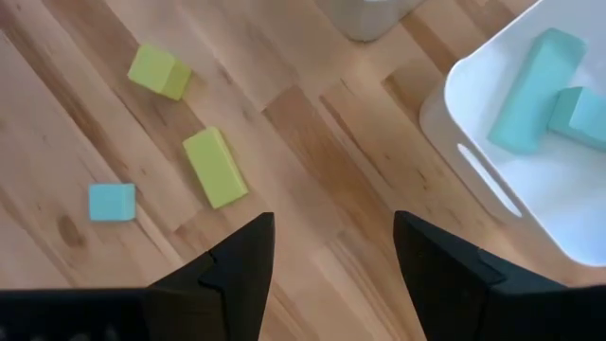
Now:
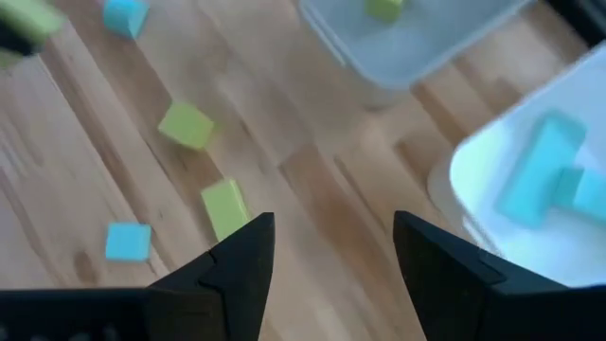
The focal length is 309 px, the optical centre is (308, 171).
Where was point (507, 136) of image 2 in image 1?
[502, 62]
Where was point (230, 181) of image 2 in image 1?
[213, 131]
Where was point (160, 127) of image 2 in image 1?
[129, 76]
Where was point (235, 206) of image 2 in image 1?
[221, 158]
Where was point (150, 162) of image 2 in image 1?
[124, 117]
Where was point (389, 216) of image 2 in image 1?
[382, 155]
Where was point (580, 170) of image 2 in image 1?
[578, 91]
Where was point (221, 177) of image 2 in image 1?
[202, 127]
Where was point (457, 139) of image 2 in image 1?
[450, 66]
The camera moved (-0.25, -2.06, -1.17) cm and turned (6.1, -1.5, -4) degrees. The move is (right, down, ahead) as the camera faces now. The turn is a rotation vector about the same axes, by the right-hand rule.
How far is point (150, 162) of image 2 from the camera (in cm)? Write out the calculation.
Same point in image 1: (124, 117)
Lens distortion: small
Without the rotation = (124, 117) rotated by (-6.1, 1.5, 4) degrees = (140, 139)
Disparity in y = 139 - 162 = -23 px
Pixels from centre = 139 - 171 = -32 px
Depth = (focal length * move down - pixels from centre * move ahead) / disparity = (309 * (-2.06) - (-32) * (-1.17)) / (-23) = (-636.54 - 37.44) / (-23) = -673.98 / (-23) = 29.3 cm
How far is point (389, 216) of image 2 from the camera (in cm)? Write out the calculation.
Same point in image 1: (382, 155)
Lens distortion: small
Without the rotation = (382, 155) rotated by (-6.1, 1.5, 4) degrees = (390, 193)
Disparity in y = 193 - 216 = -23 px
Pixels from centre = 193 - 171 = 22 px
Depth = (focal length * move down - pixels from centre * move ahead) / disparity = (309 * (-2.06) - 22 * (-1.17)) / (-23) = (-636.54 - (-25.74)) / (-23) = -610.8 / (-23) = 26.6 cm
